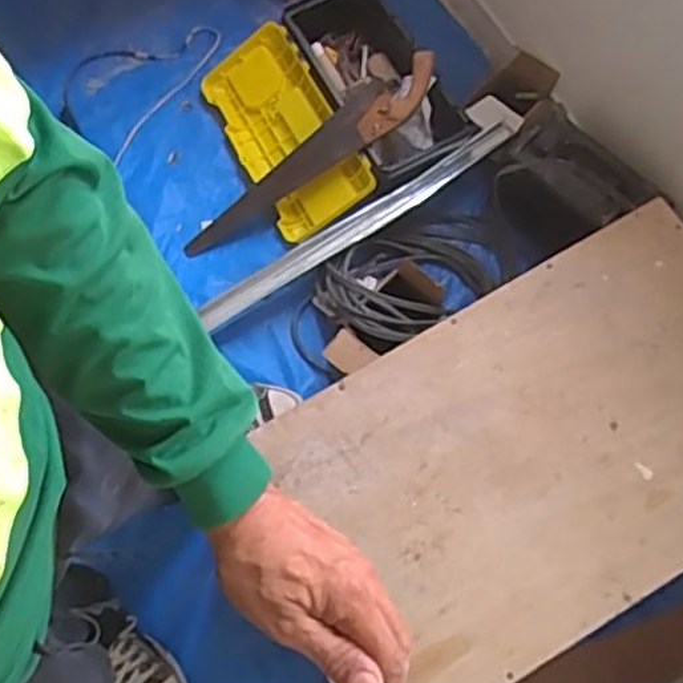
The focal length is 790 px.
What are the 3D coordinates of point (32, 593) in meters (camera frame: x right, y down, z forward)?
(-0.151, 0.122, 0.387)

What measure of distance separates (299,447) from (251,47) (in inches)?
34.47

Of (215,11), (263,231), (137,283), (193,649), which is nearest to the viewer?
(137,283)

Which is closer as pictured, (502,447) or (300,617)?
(300,617)

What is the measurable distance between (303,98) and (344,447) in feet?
2.414

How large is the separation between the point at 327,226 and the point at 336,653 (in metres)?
0.979

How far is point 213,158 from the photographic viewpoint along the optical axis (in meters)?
1.475

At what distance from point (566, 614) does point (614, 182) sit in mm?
651

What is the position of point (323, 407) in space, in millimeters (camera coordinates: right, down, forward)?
(-24, 77, 977)

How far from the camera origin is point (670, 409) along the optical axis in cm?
98.3

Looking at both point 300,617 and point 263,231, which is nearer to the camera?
point 300,617

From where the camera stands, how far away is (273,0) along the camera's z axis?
1.592 meters

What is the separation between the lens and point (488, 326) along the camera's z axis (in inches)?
39.36

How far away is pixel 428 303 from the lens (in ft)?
4.267

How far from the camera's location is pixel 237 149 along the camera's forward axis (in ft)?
4.870

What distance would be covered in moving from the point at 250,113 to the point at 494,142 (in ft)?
1.522

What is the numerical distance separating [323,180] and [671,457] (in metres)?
0.728

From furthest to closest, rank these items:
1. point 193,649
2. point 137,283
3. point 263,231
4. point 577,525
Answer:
1. point 263,231
2. point 193,649
3. point 577,525
4. point 137,283

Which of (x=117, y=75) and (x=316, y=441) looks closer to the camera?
(x=316, y=441)

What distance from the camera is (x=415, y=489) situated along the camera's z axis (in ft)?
3.129

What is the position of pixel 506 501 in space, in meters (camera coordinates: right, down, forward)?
(0.190, 0.182, 0.952)

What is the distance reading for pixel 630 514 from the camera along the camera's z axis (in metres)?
0.948

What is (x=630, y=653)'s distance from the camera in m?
1.294
